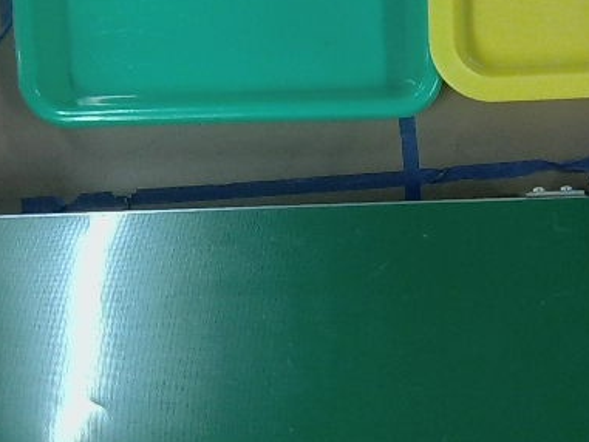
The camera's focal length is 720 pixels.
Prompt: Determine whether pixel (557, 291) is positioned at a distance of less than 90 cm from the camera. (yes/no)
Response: Yes

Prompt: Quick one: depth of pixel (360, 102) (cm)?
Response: 42.6

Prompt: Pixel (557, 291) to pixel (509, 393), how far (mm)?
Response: 61

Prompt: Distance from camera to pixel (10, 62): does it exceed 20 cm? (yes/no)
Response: Yes

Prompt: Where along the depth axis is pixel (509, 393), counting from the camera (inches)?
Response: 14.9

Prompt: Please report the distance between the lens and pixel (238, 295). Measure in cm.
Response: 39.4

